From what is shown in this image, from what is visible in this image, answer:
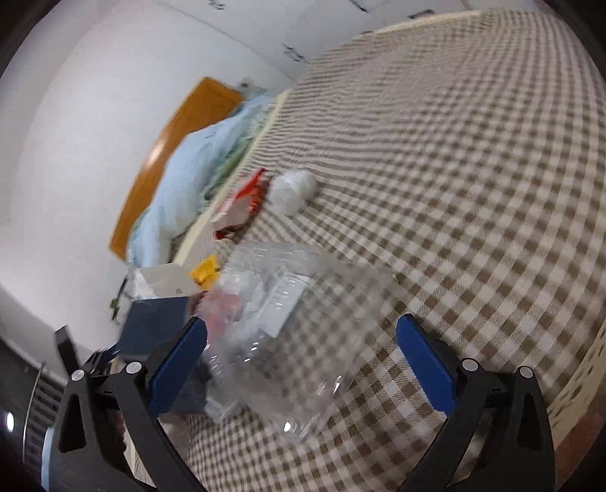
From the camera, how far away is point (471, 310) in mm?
88

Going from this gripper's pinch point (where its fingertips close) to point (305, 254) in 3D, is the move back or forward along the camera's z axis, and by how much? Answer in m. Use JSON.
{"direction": "forward", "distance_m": 0.090}

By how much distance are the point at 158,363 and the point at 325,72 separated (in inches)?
24.21

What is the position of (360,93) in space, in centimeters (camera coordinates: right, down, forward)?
(9.2, -24.7, 29.9)

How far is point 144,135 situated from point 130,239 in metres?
0.879

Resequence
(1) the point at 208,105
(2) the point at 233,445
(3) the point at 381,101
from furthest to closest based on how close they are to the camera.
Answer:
(1) the point at 208,105
(3) the point at 381,101
(2) the point at 233,445

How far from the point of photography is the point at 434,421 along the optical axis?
73 mm

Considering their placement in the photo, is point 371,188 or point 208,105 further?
point 208,105

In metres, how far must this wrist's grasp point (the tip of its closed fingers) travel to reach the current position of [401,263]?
0.067

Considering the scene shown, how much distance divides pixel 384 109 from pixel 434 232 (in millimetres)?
186

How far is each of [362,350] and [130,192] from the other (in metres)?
2.138

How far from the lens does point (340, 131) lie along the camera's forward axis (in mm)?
286

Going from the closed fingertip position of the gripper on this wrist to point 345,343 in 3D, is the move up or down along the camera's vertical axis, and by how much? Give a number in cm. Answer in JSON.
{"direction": "down", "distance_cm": 2.2}

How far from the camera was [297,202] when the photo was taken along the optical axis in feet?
0.834

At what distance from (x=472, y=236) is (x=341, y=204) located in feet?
0.421

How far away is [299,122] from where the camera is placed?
18.66 inches

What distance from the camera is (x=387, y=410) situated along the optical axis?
0.094m

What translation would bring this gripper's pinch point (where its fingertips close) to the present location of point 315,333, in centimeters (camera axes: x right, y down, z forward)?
(0.9, 2.4, 3.3)

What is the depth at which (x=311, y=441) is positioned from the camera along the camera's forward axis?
112 mm

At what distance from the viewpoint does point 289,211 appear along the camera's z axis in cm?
26.3

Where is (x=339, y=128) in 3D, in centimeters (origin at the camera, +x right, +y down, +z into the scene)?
(5.2, -17.0, 29.2)

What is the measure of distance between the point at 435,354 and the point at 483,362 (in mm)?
30

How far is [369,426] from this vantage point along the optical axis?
0.095 metres

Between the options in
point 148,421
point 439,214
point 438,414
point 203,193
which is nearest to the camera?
point 148,421

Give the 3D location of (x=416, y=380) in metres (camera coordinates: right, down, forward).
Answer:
(0.057, 0.064, 0.093)

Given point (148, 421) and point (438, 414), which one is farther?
point (438, 414)

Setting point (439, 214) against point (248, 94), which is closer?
point (439, 214)
